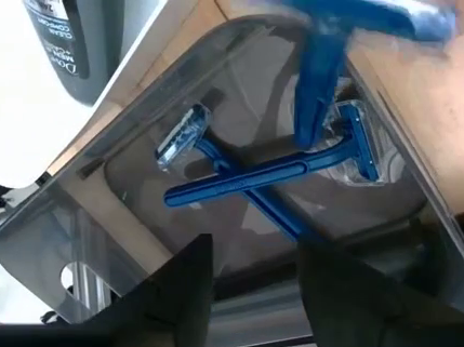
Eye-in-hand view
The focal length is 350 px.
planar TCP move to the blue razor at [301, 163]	0.022 meters right, then 0.013 meters up
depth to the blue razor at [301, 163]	0.156 meters
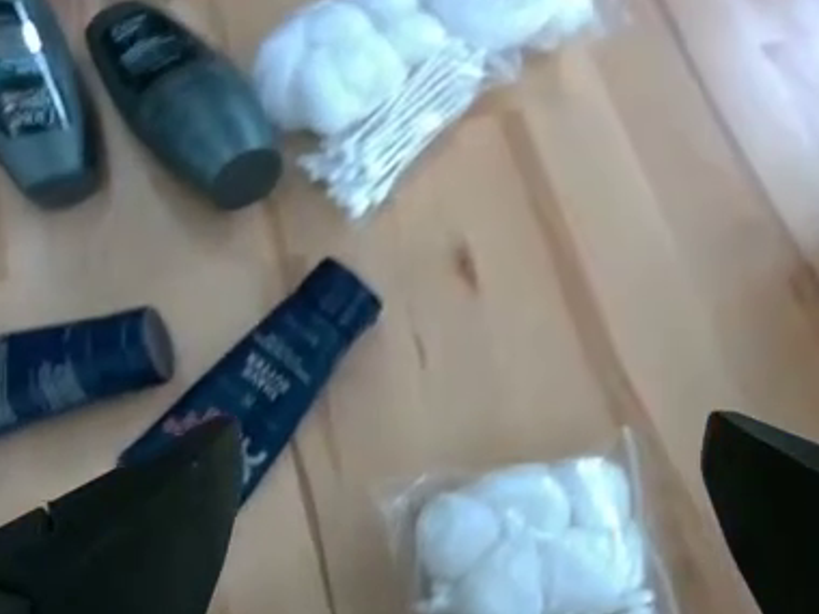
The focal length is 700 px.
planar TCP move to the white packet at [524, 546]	0.022 meters right, then 0.088 meters down
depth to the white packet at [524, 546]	0.226 meters
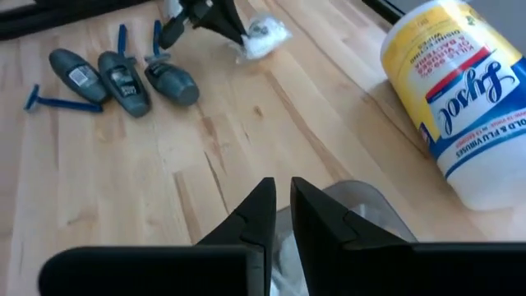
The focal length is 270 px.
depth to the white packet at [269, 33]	0.406 meters
